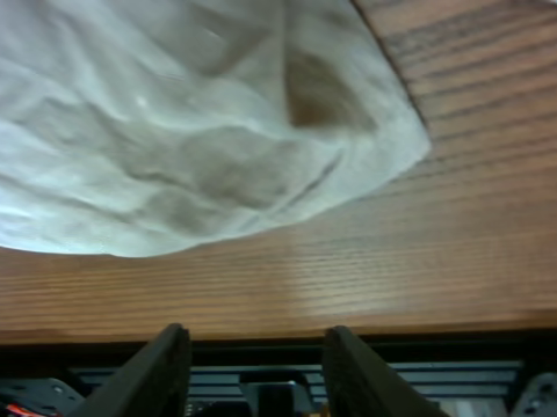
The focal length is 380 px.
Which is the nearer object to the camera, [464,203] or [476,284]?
[464,203]

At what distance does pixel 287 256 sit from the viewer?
198 mm

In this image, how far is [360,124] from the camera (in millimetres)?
145

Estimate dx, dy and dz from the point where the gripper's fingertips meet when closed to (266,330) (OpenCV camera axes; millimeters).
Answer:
(-2, 47, 156)

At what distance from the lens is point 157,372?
70 millimetres

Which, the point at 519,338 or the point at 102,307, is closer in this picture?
the point at 519,338

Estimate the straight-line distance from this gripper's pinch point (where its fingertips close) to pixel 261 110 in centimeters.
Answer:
8.6

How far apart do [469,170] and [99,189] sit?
0.163 meters

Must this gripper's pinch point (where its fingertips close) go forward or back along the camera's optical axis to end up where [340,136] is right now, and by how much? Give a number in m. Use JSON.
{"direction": "forward", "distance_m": 0.054}

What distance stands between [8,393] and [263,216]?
270 mm

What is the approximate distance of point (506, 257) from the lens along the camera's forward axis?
19.3 centimetres

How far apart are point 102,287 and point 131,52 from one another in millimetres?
154

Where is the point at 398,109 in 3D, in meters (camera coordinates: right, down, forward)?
(0.044, -0.036, 0.141)

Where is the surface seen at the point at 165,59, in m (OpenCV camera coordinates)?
(-0.040, -0.053, 0.130)

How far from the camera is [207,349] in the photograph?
26.4 centimetres

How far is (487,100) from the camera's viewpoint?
13.7 cm

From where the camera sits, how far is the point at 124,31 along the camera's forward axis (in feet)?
0.406

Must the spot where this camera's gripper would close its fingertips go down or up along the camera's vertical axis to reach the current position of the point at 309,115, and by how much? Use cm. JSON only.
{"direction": "up", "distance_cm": 7.0}

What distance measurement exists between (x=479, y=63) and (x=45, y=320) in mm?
295

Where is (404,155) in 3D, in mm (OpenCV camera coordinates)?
(50, -21, 154)

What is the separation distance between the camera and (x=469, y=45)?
4.92 inches

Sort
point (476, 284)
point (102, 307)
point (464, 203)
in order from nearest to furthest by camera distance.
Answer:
1. point (464, 203)
2. point (476, 284)
3. point (102, 307)

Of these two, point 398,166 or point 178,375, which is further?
point 398,166

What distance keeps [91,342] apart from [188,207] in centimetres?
17.2

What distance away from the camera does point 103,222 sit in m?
0.187

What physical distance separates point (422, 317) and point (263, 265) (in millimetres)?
105

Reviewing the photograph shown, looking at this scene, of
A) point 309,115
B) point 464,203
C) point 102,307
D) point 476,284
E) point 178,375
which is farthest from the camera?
point 102,307
